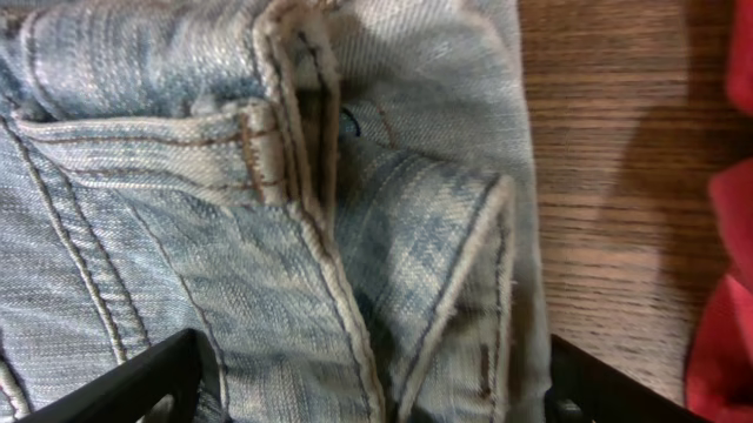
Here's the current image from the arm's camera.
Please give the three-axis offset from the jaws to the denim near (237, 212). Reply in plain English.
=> I'd say 2.5 cm left, 4.2 cm up and 0.8 cm back.
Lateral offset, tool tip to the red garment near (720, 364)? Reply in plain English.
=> About 8.1 cm right.
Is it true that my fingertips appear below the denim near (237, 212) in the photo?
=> Yes.
